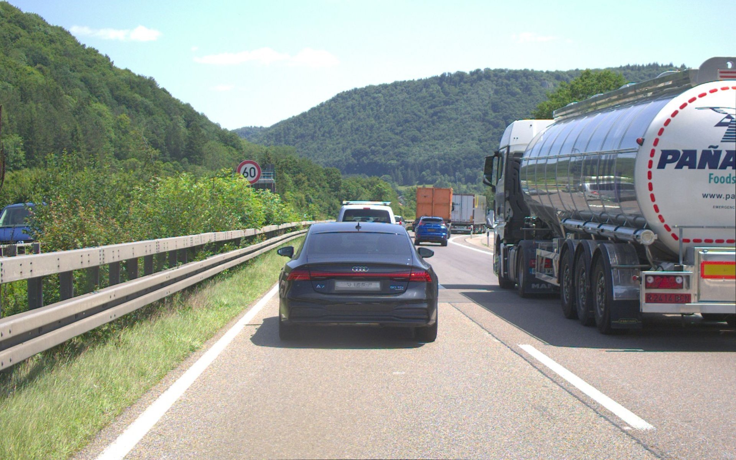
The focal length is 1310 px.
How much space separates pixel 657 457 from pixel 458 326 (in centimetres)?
940

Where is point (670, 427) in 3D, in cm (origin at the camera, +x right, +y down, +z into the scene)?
(219, 144, 941)

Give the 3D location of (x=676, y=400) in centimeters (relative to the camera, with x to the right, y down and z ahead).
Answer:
(255, 142, 1077)

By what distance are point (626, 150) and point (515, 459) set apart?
9421 millimetres

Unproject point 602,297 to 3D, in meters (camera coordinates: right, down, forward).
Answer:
(3.22, 0.98, 17.86)

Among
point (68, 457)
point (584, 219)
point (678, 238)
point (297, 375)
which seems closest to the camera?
point (68, 457)

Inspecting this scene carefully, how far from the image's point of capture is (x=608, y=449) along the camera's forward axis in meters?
8.50

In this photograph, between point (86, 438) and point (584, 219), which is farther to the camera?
point (584, 219)

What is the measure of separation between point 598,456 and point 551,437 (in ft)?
1.86

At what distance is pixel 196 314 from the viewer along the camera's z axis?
17.3 m

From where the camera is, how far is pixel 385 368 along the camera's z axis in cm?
1288

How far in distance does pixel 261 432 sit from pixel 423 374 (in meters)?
3.59

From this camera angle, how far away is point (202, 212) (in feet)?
74.4

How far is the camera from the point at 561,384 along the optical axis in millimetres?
11671

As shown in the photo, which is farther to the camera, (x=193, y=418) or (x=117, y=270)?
(x=117, y=270)

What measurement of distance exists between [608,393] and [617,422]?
1.51 metres

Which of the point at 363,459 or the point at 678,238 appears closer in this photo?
the point at 363,459

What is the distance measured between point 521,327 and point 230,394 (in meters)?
7.53

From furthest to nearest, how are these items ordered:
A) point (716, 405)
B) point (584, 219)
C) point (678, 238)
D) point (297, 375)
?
point (584, 219)
point (678, 238)
point (297, 375)
point (716, 405)

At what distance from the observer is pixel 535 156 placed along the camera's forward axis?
25.4 m

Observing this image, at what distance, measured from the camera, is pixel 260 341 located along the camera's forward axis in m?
15.4

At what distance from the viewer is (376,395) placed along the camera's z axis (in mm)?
11001

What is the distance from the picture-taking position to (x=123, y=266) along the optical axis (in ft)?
50.7
